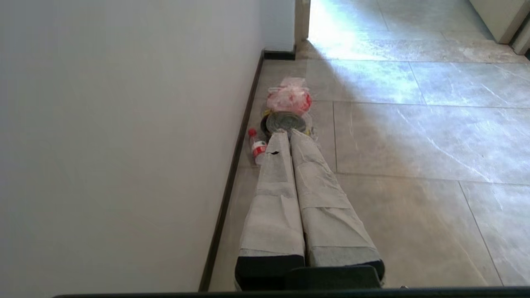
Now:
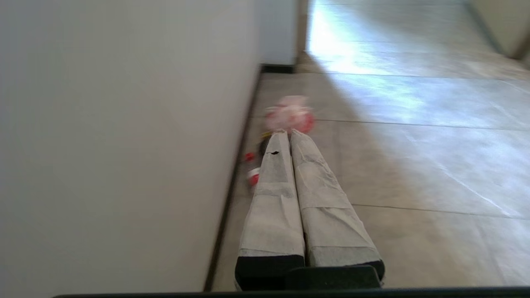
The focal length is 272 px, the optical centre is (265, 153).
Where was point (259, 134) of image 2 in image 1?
[261, 113]
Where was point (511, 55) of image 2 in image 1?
[500, 41]
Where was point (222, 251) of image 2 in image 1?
[228, 213]
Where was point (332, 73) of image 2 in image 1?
[330, 60]
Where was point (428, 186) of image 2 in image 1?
[417, 158]
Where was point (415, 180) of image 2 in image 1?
[405, 152]
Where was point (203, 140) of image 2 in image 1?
[212, 106]
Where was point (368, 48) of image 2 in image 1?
[365, 36]
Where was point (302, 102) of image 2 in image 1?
[301, 83]
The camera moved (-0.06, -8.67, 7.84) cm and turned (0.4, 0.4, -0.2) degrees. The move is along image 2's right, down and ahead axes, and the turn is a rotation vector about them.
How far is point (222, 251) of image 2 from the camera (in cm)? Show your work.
In image 1: (228, 213)
Lens distortion: small
Without the rotation = (228, 213) rotated by (-0.4, -0.4, 0.2) degrees = (226, 215)
Parallax in y = 215 - 251 = -36 px
Pixels from centre = 215 - 153 = 62 px
Depth = (focal length * move down - pixels from centre * move ahead) / parallax = (272 * (-8.67) - 62 * 7.84) / (-36) = (-2358.24 - 486.08) / (-36) = -2844.32 / (-36) = 79.0 cm
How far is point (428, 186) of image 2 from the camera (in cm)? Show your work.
In image 1: (417, 158)
Lens distortion: small
Without the rotation = (417, 158) rotated by (-0.4, -0.4, 0.2) degrees = (415, 160)
Parallax in y = 160 - 186 = -26 px
Pixels from centre = 160 - 153 = 7 px
Depth = (focal length * move down - pixels from centre * move ahead) / parallax = (272 * (-8.67) - 7 * 7.84) / (-26) = (-2358.24 - 54.88) / (-26) = -2413.12 / (-26) = 92.8 cm
